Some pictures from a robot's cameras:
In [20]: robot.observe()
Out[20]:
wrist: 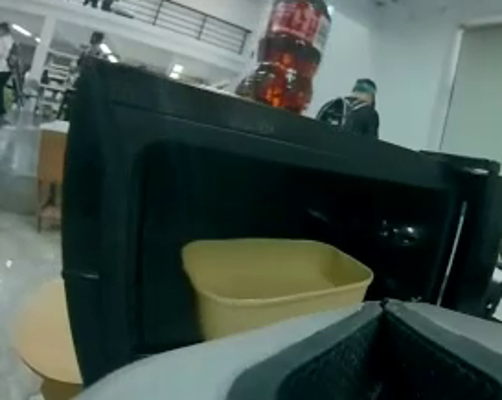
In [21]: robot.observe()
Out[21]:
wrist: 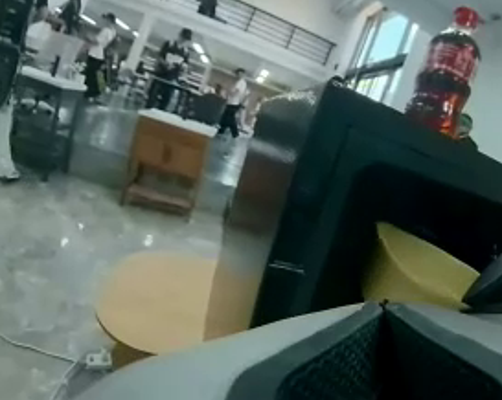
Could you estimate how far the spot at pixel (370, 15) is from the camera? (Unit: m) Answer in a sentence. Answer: The spot at pixel (370, 15) lies at roughly 3.96 m from the camera.
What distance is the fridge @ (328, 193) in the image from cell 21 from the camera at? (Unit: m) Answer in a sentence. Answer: The fridge @ (328, 193) in the image from cell 21 sits 0.16 m from the camera.
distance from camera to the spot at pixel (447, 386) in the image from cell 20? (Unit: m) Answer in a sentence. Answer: The camera is separated from the spot at pixel (447, 386) in the image from cell 20 by 0.06 m.
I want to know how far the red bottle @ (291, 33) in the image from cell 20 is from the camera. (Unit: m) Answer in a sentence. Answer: The depth of the red bottle @ (291, 33) in the image from cell 20 is 0.21 m.
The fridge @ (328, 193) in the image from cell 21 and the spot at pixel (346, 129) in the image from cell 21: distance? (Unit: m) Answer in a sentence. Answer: The direct distance between the fridge @ (328, 193) in the image from cell 21 and the spot at pixel (346, 129) in the image from cell 21 works out to 0.04 m.
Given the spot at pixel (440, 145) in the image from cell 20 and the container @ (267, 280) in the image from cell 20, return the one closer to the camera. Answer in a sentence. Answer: Between the spot at pixel (440, 145) in the image from cell 20 and the container @ (267, 280) in the image from cell 20, the lens is nearest to the container @ (267, 280) in the image from cell 20.
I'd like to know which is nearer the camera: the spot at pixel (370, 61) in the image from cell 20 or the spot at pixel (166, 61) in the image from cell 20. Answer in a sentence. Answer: Between the spot at pixel (370, 61) in the image from cell 20 and the spot at pixel (166, 61) in the image from cell 20, the lens is nearest to the spot at pixel (370, 61) in the image from cell 20.
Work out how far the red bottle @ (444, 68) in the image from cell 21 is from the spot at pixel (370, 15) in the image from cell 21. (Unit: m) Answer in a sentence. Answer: The Euclidean distance from the red bottle @ (444, 68) in the image from cell 21 to the spot at pixel (370, 15) in the image from cell 21 measures 5.21 m.
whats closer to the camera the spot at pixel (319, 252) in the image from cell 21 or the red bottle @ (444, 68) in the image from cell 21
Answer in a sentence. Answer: In the comparison between the spot at pixel (319, 252) in the image from cell 21 and the red bottle @ (444, 68) in the image from cell 21, the closer to the camera is the spot at pixel (319, 252) in the image from cell 21.
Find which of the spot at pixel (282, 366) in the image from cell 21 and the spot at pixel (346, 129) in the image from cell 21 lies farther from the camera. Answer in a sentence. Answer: Out of the spot at pixel (282, 366) in the image from cell 21 and the spot at pixel (346, 129) in the image from cell 21, the one further from the camera is the spot at pixel (346, 129) in the image from cell 21.
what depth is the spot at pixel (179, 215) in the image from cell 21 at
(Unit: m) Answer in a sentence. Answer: Along the camera's viewing axis, the spot at pixel (179, 215) in the image from cell 21 is 2.57 m out.
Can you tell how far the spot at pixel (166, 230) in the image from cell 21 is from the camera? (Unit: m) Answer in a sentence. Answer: From the lens, the spot at pixel (166, 230) in the image from cell 21 is about 2.25 m away.
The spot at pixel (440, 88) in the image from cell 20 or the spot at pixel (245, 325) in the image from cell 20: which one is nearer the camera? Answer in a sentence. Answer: Depth-wise, of the spot at pixel (440, 88) in the image from cell 20 and the spot at pixel (245, 325) in the image from cell 20, the nearer is the spot at pixel (245, 325) in the image from cell 20.
